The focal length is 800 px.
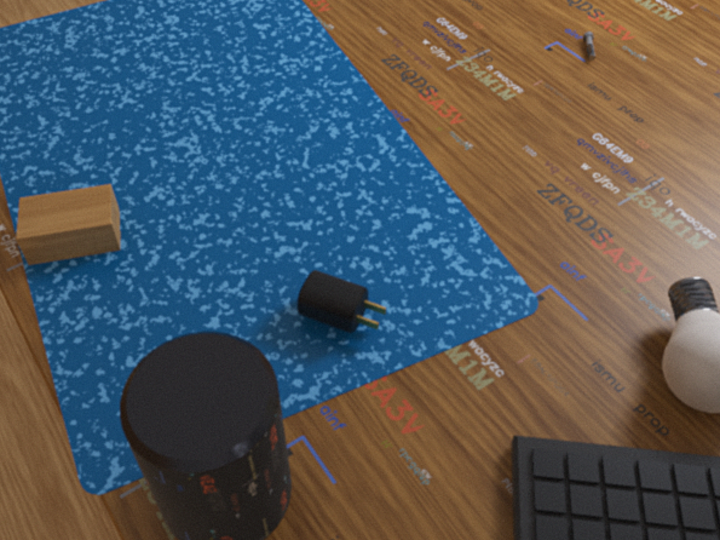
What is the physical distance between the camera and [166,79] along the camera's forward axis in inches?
27.00

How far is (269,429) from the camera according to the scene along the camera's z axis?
0.36 metres

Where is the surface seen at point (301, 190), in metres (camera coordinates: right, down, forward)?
(-0.044, -0.060, 0.602)

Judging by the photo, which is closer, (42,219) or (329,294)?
(329,294)

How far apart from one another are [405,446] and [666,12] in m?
0.51

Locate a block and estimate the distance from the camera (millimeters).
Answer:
[68,224], 540 millimeters

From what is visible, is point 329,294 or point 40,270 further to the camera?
point 40,270

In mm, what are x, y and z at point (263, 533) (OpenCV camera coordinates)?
(-51, 139, 426)

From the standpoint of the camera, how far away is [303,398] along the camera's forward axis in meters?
0.49

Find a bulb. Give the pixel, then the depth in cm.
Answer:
(708,352), 45.7 cm

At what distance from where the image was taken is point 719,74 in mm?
691

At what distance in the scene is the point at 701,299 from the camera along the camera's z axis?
49.4 centimetres

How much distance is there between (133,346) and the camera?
51.3 centimetres

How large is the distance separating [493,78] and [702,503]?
389 millimetres

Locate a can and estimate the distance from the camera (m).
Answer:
(209,440), 0.353 m

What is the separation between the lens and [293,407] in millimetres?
487

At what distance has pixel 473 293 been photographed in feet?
1.78

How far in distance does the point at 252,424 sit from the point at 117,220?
271 millimetres

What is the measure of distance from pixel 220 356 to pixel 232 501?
6.9cm

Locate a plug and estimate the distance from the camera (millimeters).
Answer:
[335, 302], 504 millimeters
